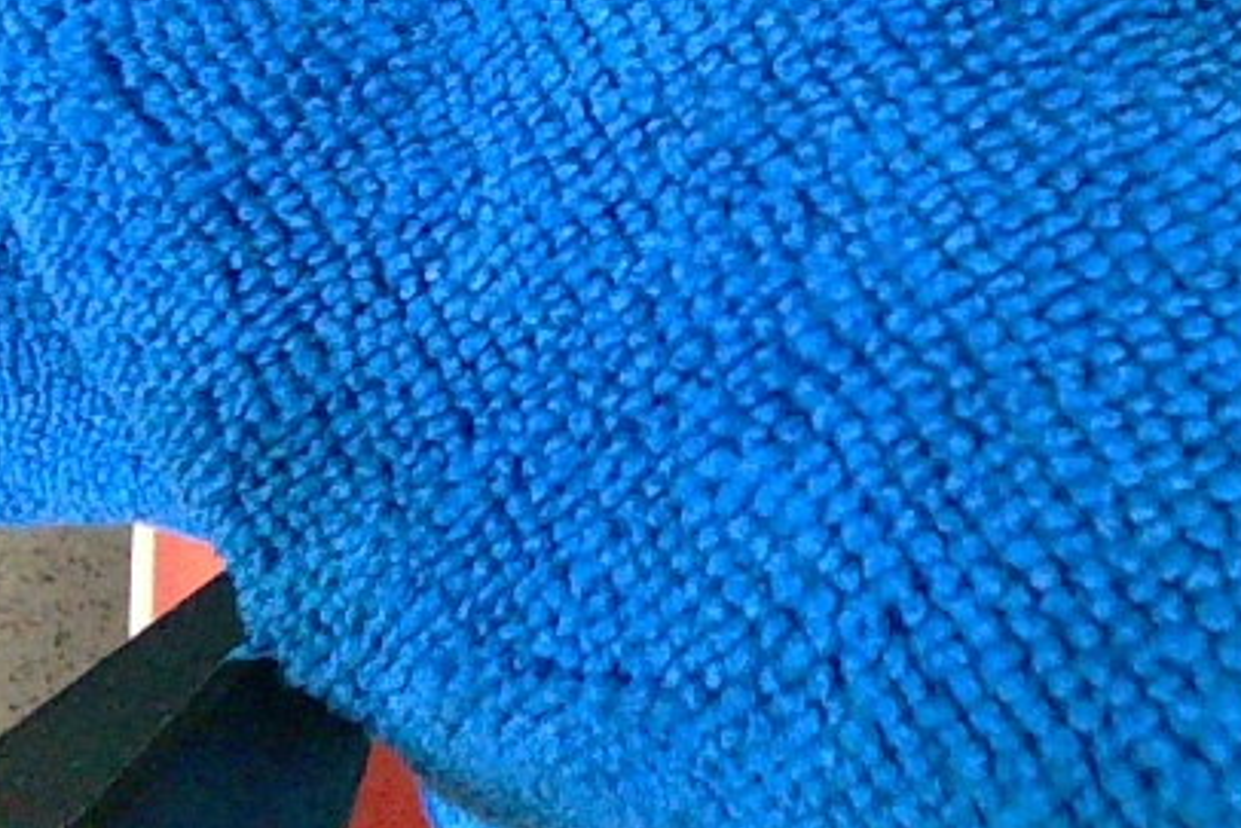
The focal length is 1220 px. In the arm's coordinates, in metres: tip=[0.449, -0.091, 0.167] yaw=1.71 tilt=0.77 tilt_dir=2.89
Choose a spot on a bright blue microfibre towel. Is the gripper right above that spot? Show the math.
Bright blue microfibre towel: pixel (946, 313)
Where the gripper would land: (887, 508)
Offset right in the picture ≈ -0.013 m, after correcting for the viewing angle (in raw pixels, the point is right of the landing spot)
Offset up in the picture ≈ 0.012 m
Picture right, in the arm's axes = (cos(yaw), sin(yaw)) = (cos(1.71), sin(1.71)) = (-0.139, 0.990)
Picture up, in the arm's axes = (-sin(yaw), cos(yaw)) = (-0.990, -0.139)
Move = offset right * picture right + offset up * picture up = -0.013 * (-0.139, 0.990) + 0.012 * (-0.990, -0.139) = (-0.010, -0.015) m
Goal = tip + move = (0.449, -0.091) + (-0.010, -0.015) = (0.439, -0.106) m
Distance to move = sqrt((-0.010)^2 + (-0.015)^2) = 0.018 m
Lined up (within 0.02 m)? 0.018 < 0.02, so yes
